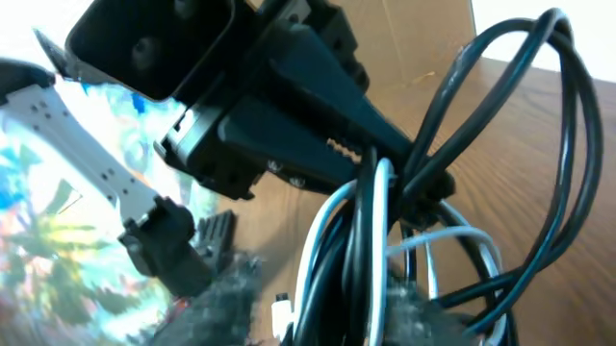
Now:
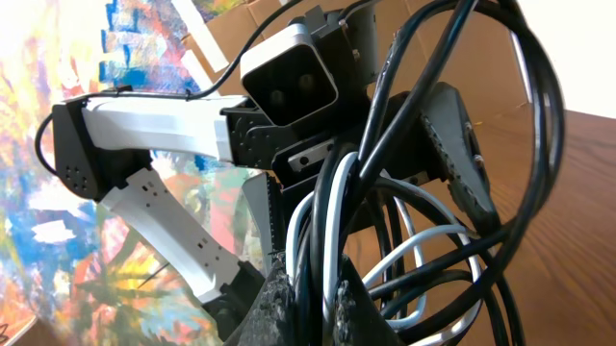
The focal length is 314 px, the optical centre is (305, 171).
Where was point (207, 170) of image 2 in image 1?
[147, 112]
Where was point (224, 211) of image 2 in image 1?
hidden
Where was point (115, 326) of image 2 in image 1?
[52, 279]
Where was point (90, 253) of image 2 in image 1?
[17, 202]
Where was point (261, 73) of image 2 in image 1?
moved
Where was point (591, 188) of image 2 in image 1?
[521, 130]
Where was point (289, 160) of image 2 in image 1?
moved
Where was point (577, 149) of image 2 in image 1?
[515, 96]
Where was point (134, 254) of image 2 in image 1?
[69, 203]
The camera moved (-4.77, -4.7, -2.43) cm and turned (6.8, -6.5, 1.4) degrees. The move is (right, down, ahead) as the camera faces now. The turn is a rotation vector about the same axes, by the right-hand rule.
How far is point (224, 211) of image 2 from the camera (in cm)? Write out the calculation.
Match in image 1: hidden, so can't triangulate
Depth ≈ 105.9 cm
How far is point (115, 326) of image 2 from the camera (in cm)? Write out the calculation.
Match in image 1: (52, 279)
Lens distortion: small
Without the rotation = (52, 279) rotated by (-6.8, 6.5, -1.4) degrees = (99, 318)
Disparity in x = 99 - 115 = -16 px
Pixels from centre = 99 - 305 = -206 px
Depth = (focal length * move right - pixels from centre * move ahead) / disparity = (314 * (-4.77) - (-206) * (-2.43)) / (-16) = (-1497.78 - 500.58) / (-16) = -1998.36 / (-16) = 124.9 cm
